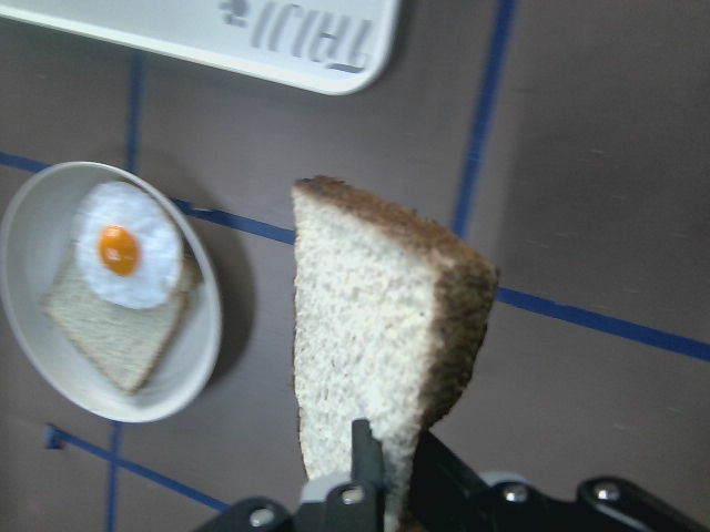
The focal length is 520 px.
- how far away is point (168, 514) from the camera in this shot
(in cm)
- 43.6cm
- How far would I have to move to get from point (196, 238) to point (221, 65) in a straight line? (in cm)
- 11.5cm
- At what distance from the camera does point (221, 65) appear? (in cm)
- 33.1cm
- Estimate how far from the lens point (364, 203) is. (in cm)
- 16.1cm
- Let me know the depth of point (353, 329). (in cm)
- 15.0cm
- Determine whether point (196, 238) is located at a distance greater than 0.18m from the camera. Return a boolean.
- true
